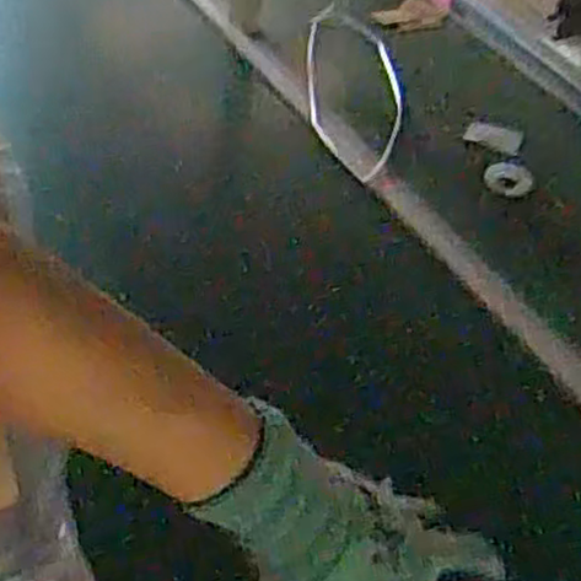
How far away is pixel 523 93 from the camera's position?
1.352m

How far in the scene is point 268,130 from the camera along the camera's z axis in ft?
4.200

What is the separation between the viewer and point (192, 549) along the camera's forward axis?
0.673 m

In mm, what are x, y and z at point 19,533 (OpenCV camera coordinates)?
(-205, 184, 667)

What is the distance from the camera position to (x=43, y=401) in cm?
35.3

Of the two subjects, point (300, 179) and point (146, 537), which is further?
point (300, 179)

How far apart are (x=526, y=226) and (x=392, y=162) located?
20.8cm

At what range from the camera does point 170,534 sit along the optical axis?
675 millimetres

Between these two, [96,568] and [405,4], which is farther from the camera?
[405,4]

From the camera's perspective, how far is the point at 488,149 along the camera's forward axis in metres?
1.266

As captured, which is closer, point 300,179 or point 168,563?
point 168,563

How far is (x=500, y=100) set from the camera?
1338mm

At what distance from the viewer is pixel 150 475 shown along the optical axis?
36.6 centimetres

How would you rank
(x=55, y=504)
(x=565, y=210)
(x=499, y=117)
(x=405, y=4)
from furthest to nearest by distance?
(x=405, y=4), (x=499, y=117), (x=565, y=210), (x=55, y=504)

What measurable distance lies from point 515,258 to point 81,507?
64.9cm

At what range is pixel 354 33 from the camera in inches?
55.78

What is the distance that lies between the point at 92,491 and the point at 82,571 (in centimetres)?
6.3

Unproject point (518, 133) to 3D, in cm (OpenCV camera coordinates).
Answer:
(30.4, -20.8, 127.2)

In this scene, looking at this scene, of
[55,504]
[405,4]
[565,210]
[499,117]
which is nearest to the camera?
[55,504]

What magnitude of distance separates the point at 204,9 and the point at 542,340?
0.791 metres

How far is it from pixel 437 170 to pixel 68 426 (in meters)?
0.972

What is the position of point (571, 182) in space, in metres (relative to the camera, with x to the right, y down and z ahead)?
(0.347, -0.132, 1.178)

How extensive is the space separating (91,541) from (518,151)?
822mm
